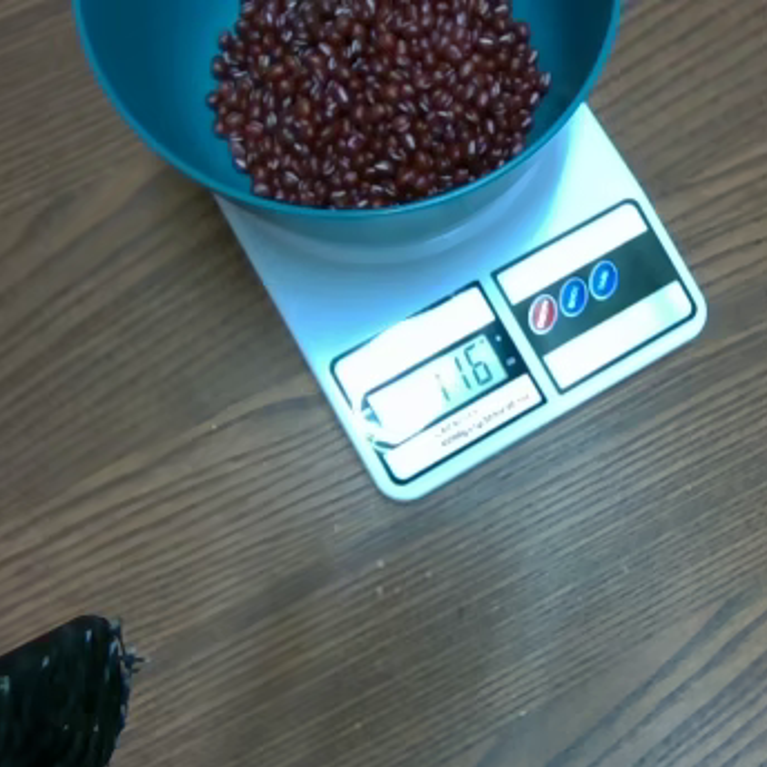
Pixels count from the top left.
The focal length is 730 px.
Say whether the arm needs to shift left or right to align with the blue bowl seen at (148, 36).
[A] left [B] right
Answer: [A]
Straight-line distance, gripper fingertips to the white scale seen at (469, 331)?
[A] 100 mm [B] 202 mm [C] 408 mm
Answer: [B]
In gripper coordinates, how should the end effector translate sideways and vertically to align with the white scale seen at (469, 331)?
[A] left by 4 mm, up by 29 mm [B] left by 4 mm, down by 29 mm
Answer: [B]
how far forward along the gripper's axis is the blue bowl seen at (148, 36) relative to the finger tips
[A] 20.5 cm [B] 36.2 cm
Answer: [A]
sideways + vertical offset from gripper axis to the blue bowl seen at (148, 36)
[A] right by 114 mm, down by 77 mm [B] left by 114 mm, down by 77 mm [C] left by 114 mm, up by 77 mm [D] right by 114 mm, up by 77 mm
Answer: [C]
